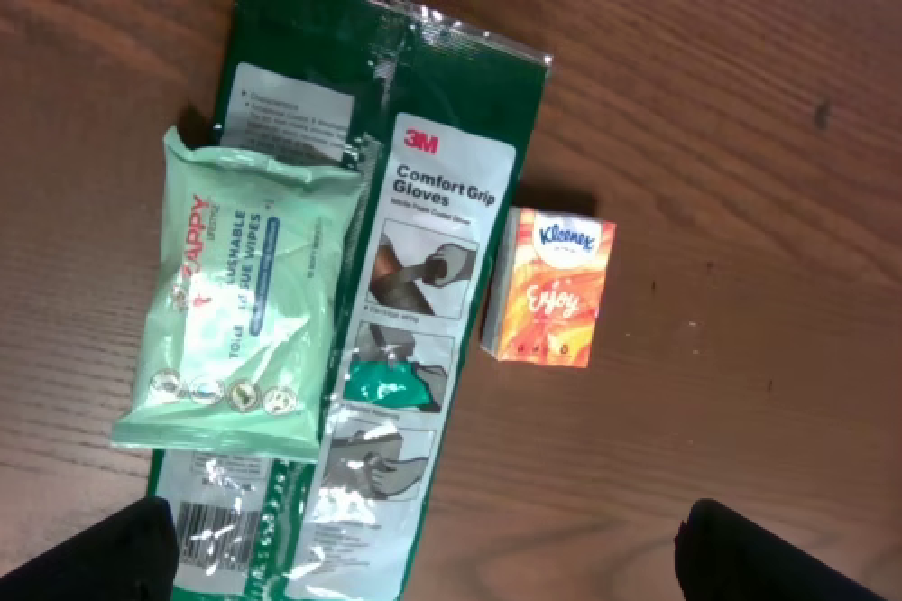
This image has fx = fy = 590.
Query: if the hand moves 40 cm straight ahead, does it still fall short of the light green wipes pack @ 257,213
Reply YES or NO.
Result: NO.
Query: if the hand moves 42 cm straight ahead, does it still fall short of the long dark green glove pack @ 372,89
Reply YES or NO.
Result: NO.
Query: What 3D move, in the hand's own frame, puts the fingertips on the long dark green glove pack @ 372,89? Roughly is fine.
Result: Left by 0.02 m, then up by 0.05 m, then forward by 0.20 m.
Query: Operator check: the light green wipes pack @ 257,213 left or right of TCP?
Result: Left.
